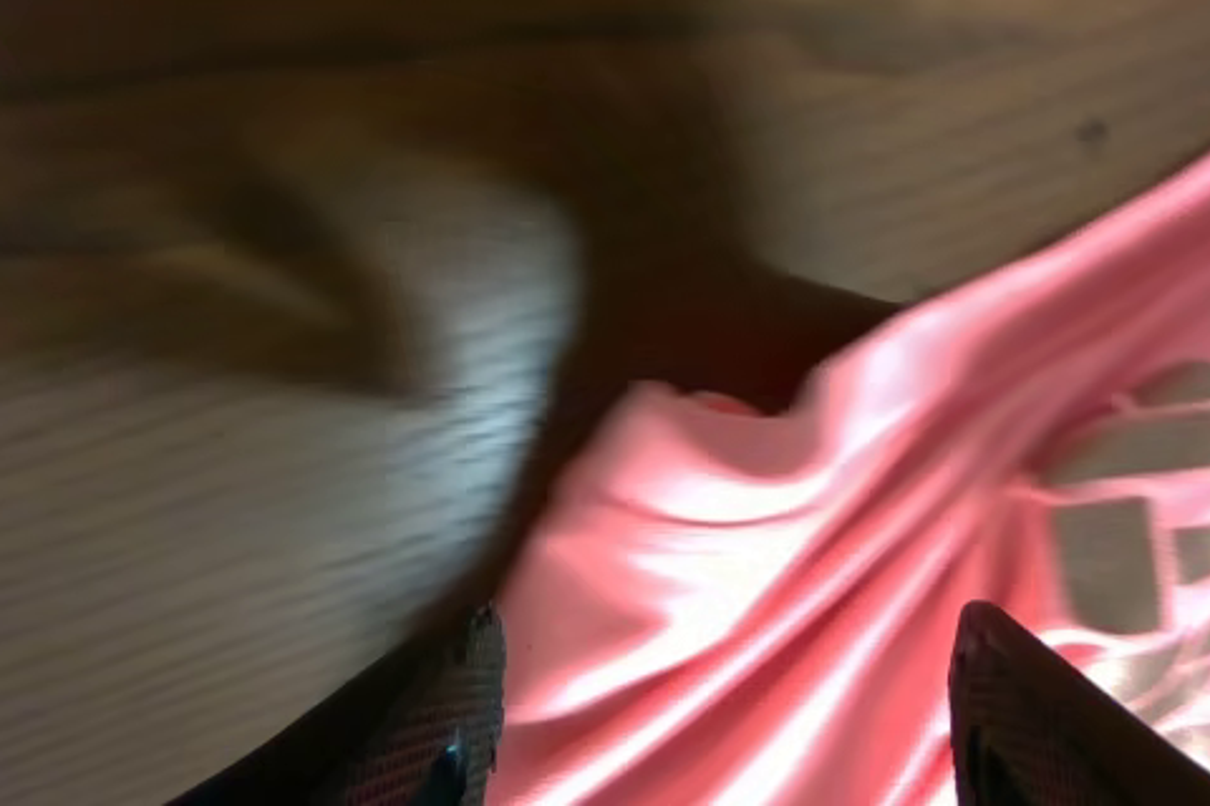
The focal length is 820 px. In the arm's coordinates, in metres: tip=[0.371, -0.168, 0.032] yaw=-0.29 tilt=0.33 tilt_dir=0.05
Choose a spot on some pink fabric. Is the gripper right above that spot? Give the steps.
Pink fabric: pixel (762, 557)
Going straight down, the gripper lands at: (635, 490)
Offset right in the image ≈ 0.022 m
Offset up in the image ≈ -0.017 m
Image right, in the arm's axes = (cos(yaw), sin(yaw)) = (cos(-0.29), sin(-0.29)) = (0.958, -0.286)
Image up, in the arm's axes = (-sin(yaw), cos(yaw)) = (0.286, 0.958)
Move = offset right × image right + offset up × image up = 0.022 × (0.958, -0.286) + (-0.017) × (0.286, 0.958) = (0.016, -0.023) m
New position = tip + move = (0.371, -0.168) + (0.016, -0.023) = (0.387, -0.191) m
Length of the move = √(0.016² + (-0.023)²) = 0.028 m
Lined up (within 0.02 m)? 0.028 ≥ 0.02, so no
